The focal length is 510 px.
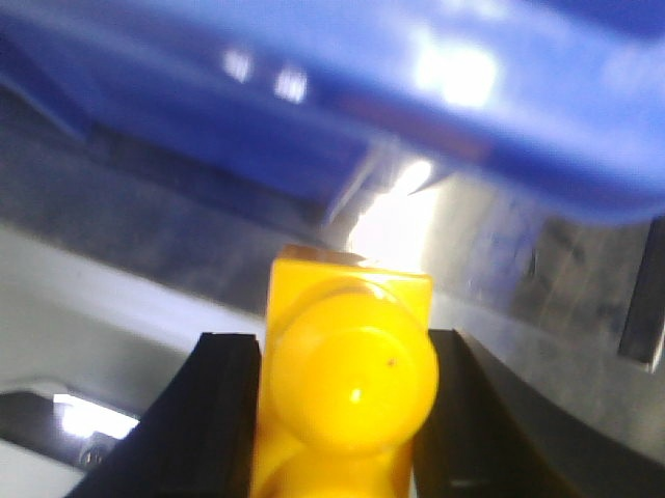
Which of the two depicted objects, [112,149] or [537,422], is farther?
[112,149]

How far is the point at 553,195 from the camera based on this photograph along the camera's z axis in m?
0.066

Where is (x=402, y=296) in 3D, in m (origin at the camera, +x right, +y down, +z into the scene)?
(0.014, 0.012, 0.100)

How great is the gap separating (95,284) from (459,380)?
0.149m

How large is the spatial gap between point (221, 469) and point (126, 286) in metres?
0.137

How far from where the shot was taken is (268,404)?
94 millimetres

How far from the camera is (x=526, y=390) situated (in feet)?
0.291

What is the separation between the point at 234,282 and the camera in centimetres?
20.1

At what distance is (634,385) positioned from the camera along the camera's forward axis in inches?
8.17

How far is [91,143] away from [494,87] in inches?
7.35

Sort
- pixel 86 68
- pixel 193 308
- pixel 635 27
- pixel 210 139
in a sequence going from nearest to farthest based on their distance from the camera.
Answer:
pixel 635 27
pixel 86 68
pixel 210 139
pixel 193 308

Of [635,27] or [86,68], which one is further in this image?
[86,68]

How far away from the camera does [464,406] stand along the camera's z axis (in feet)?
0.302

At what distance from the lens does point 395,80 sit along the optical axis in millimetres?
58

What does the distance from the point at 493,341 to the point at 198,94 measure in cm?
14.6

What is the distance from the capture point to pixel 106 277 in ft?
0.642

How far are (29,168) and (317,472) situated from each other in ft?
0.563

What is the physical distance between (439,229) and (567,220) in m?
0.061

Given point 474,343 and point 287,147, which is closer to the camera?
point 474,343

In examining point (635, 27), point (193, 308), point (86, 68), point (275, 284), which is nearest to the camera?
point (635, 27)

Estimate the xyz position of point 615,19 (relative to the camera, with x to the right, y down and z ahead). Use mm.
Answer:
(35, -26, 63)

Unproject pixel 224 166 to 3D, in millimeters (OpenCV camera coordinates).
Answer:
(-42, -26, 203)

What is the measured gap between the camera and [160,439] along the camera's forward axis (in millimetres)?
79
